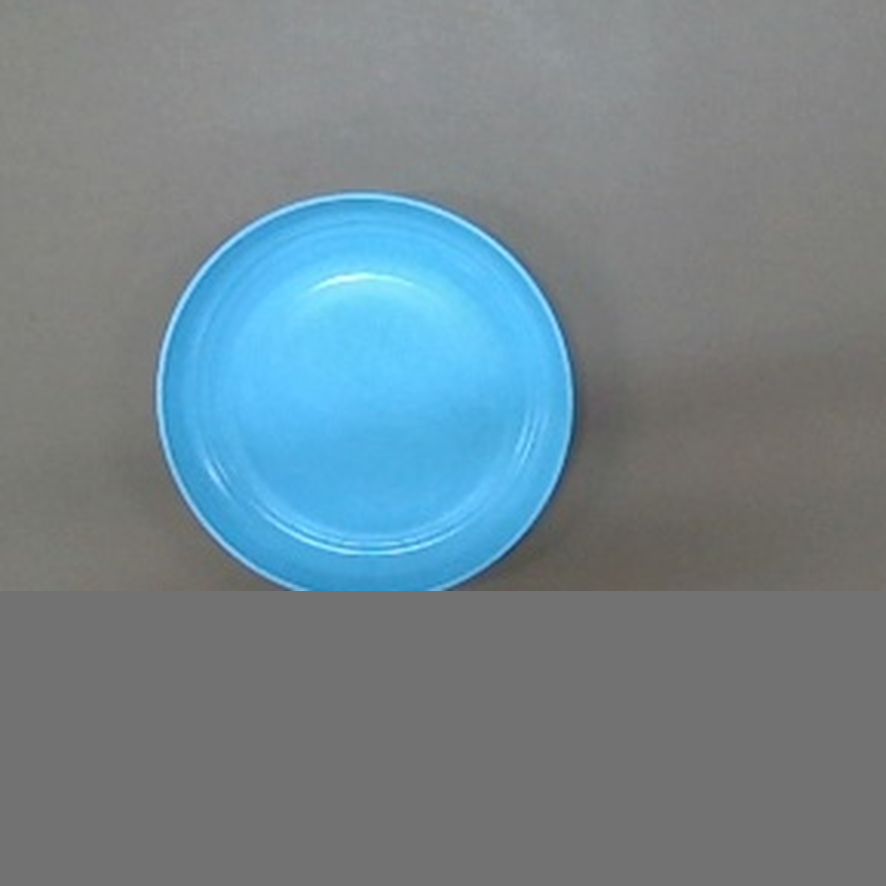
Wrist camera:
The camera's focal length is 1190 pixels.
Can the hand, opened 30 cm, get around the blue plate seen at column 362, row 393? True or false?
true
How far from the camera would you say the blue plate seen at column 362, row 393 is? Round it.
58 cm
